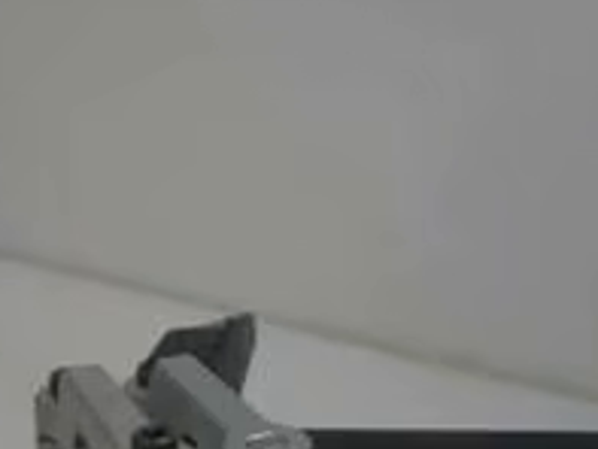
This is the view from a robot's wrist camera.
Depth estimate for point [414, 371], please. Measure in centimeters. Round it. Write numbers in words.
Fifty-seven centimetres
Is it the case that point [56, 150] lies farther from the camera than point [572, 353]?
Yes
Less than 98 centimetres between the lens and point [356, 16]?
Yes
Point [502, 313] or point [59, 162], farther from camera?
Point [59, 162]
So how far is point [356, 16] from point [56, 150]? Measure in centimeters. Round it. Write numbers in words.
Twenty-two centimetres
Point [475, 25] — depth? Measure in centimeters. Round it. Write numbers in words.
Fifty-four centimetres
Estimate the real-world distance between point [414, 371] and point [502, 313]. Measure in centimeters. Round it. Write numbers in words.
Six centimetres
